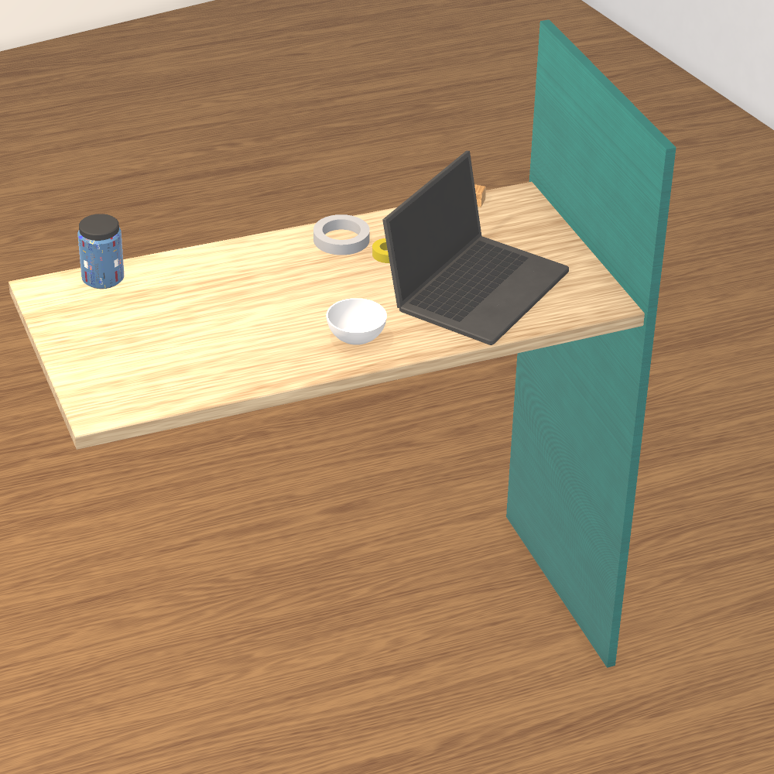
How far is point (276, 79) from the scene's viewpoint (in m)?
6.49

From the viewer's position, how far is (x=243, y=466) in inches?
193.20

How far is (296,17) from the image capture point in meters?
6.84

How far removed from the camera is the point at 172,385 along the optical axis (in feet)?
11.88

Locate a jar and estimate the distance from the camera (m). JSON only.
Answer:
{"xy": [101, 251], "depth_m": 3.808}

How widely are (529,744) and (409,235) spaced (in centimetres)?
112.6

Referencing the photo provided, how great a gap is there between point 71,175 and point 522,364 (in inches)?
80.10

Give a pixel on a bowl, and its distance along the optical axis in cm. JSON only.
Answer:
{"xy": [356, 320], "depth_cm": 377.6}

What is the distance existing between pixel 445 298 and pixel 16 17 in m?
3.21

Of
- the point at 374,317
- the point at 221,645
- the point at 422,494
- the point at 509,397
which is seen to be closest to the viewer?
the point at 374,317

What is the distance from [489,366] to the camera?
5254 millimetres

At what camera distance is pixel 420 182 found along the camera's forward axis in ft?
19.66

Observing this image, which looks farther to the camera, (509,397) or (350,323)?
(509,397)

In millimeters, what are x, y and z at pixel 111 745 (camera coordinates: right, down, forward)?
(-566, 738, 4168)

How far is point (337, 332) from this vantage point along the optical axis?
3694mm

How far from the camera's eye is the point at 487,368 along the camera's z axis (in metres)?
5.25

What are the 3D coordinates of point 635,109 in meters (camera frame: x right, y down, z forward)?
(0.456, -0.510, 3.722)

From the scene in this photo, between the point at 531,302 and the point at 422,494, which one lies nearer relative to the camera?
the point at 531,302

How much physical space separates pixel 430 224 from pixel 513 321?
0.25 metres
